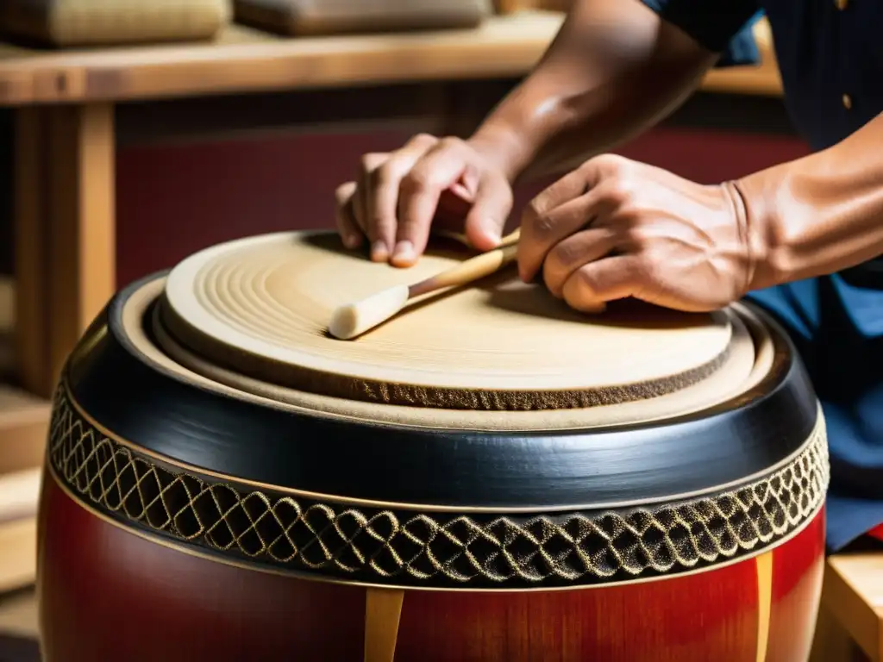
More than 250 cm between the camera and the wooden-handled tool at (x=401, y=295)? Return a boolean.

False

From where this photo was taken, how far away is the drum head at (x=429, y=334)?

Depth: 110.4 cm.

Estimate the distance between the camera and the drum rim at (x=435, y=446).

It's 100.1 cm away.

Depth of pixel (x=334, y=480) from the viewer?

It's 100.3 cm away.

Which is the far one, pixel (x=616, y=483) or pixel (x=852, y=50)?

Pixel (x=852, y=50).

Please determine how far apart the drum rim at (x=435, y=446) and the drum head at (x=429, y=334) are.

Somewhere around 11.8 cm.

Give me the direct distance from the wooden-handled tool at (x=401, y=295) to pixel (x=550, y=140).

The distance is about 35.4 cm.

